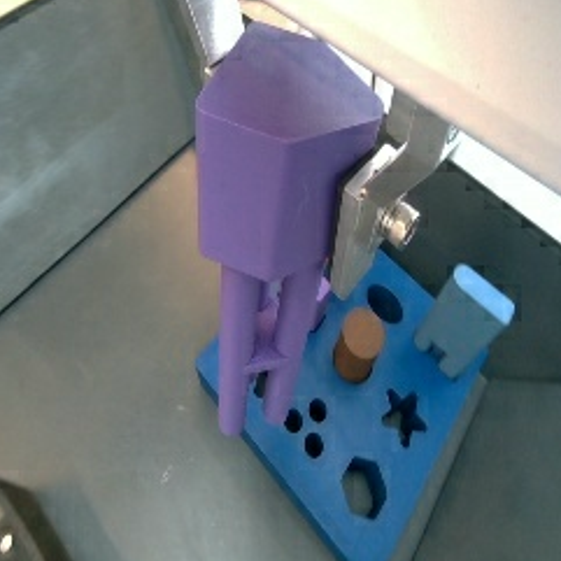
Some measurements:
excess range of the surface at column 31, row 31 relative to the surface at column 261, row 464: 6.0cm
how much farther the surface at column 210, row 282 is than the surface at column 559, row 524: 17.0cm
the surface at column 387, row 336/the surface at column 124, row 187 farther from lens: the surface at column 124, row 187
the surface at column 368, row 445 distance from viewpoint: 35.8cm
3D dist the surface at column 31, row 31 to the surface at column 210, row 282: 33.0cm
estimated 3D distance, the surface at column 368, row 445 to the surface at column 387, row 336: 9.5cm
